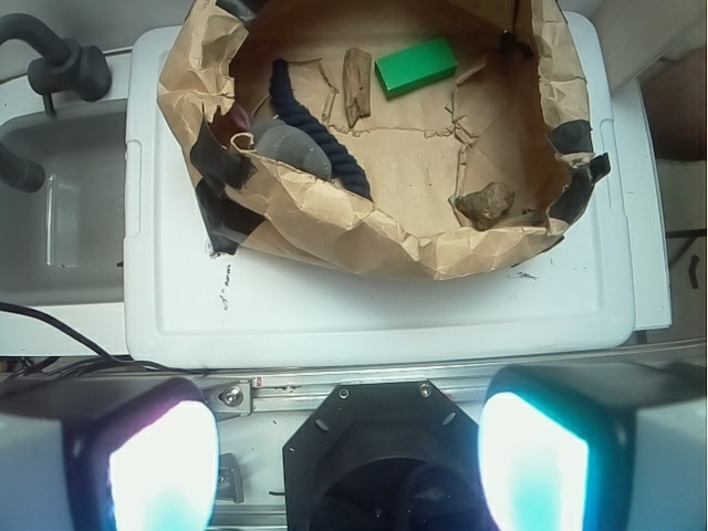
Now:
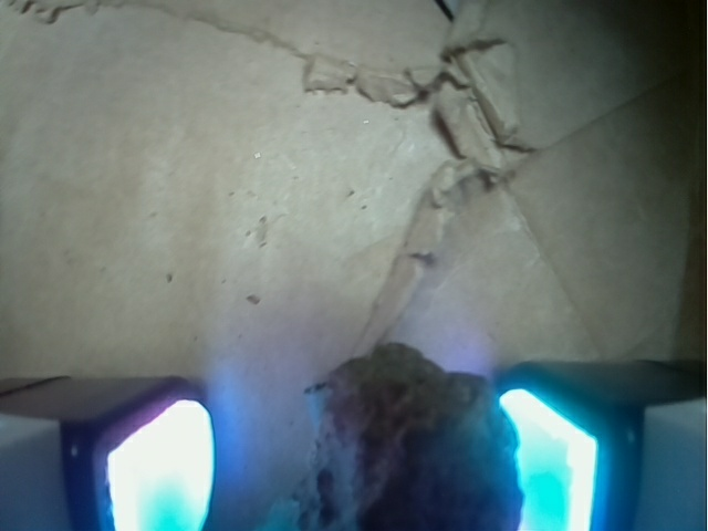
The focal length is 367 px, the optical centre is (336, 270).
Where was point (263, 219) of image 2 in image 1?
[426, 167]
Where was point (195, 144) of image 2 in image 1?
[406, 156]
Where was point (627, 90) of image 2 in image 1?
[497, 114]
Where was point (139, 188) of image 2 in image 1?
[397, 168]
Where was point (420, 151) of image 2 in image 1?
[454, 143]
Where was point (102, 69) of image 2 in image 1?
[378, 145]
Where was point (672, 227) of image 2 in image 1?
[516, 142]
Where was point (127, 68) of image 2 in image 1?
[384, 143]
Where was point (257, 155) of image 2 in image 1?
[420, 154]
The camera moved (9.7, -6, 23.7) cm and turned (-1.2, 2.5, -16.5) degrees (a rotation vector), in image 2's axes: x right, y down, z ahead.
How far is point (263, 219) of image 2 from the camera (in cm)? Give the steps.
Match in image 1: (426, 167)
Lens distortion: small
With the camera's turn undone = (426, 167) rotated by (1.2, -2.5, 16.5) degrees = (436, 187)
Disparity in x = 436 − 263 = 173 px
Pixels from centre = 436 − 336 = 100 px
Depth = (focal length × move right − pixels from centre × move ahead) / disparity = (367 × 9.7 − 100 × 23.7) / 173 = (3559.9 − 2370) / 173 = 1189.9 / 173 = 6.9 cm
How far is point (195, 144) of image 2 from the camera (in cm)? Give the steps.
Match in image 1: (406, 156)
Lens distortion: small
With the camera's turn undone = (406, 156) rotated by (1.2, -2.5, 16.5) degrees = (421, 171)
Disparity in x = 421 − 195 = 226 px
Pixels from centre = 421 − 336 = 85 px
Depth = (focal length × move right − pixels from centre × move ahead) / disparity = (367 × 9.7 − 85 × 23.7) / 226 = (3559.9 − 2014.5) / 226 = 1545.4 / 226 = 6.8 cm
